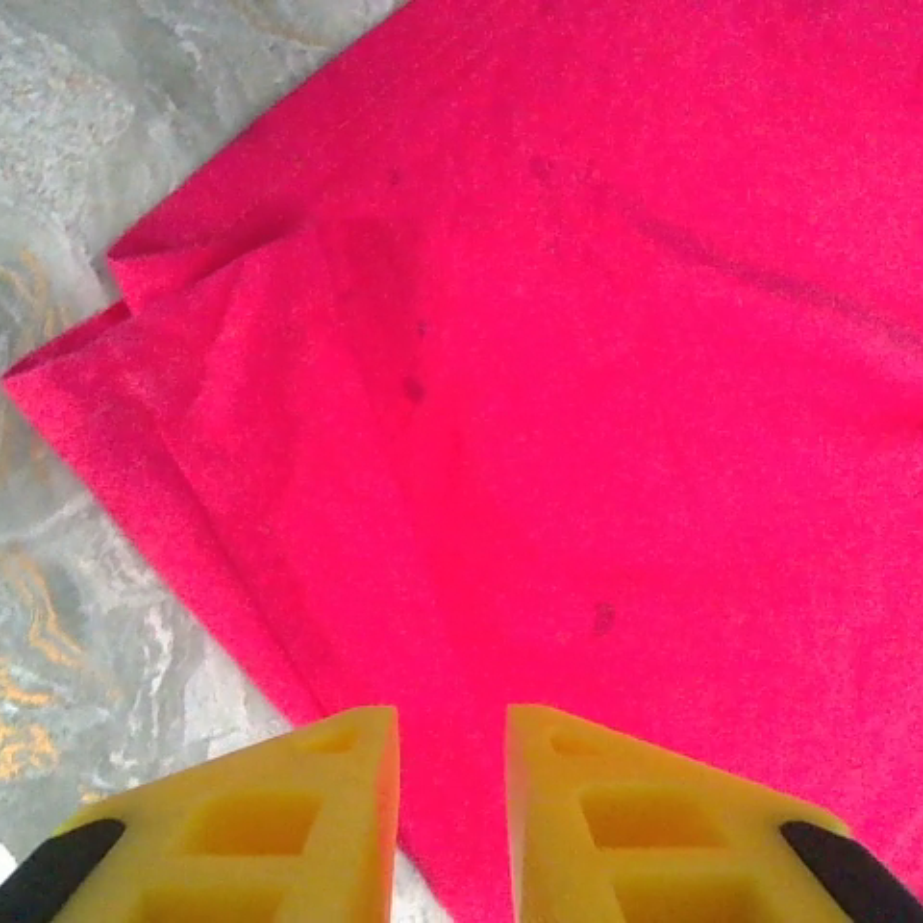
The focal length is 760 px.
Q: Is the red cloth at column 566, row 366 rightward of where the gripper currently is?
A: yes
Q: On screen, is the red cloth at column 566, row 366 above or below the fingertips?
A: above
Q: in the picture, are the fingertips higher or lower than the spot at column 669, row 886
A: higher
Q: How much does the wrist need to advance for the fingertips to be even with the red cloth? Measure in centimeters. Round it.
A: 17
